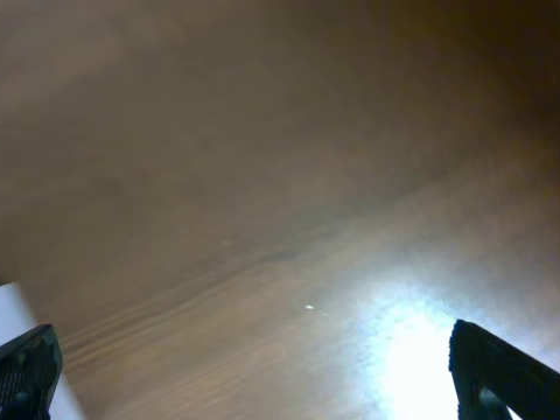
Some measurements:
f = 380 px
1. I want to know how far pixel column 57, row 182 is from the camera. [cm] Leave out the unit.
37.6
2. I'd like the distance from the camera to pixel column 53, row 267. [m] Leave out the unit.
0.373
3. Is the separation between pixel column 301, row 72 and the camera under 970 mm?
Yes.
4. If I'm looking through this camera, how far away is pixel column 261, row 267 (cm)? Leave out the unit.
41.5
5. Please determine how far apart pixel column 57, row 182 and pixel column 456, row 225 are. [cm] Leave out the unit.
44.7
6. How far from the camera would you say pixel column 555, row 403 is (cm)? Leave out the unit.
6.8
